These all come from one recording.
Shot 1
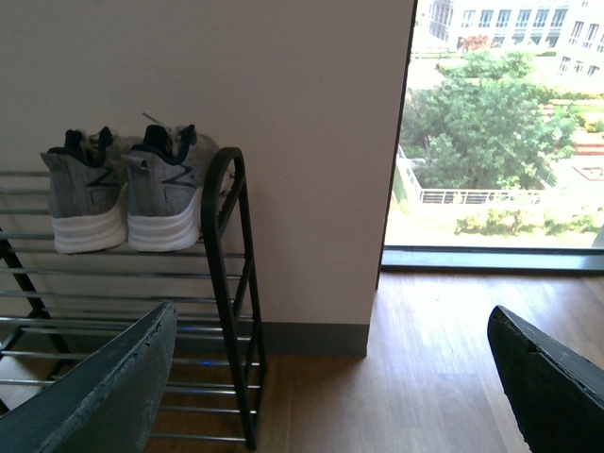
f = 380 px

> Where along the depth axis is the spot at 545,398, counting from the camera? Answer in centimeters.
7.8 cm
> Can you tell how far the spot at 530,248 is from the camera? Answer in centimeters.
122.0 cm
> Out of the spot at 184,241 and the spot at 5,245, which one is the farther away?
the spot at 5,245
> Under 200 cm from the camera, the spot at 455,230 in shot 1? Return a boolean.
true
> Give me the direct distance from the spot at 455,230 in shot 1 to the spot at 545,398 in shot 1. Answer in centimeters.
119.8 cm
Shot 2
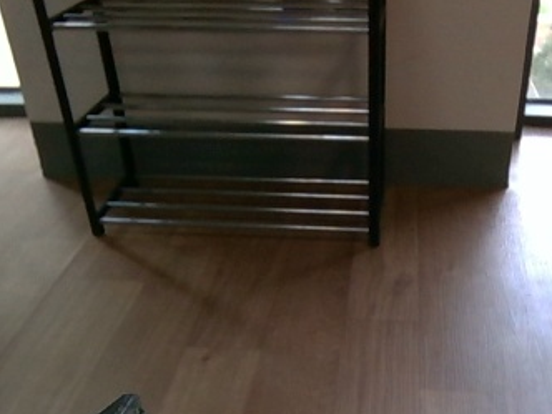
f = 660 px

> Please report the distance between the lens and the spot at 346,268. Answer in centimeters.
102.1 cm
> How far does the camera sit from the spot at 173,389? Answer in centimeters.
81.6 cm
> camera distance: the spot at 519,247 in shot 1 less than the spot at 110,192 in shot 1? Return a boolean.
false
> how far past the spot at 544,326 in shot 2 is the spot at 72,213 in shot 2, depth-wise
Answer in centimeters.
37.4 cm
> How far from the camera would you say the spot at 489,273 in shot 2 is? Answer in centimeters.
97.6 cm
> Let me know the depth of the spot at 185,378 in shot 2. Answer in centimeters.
83.2 cm
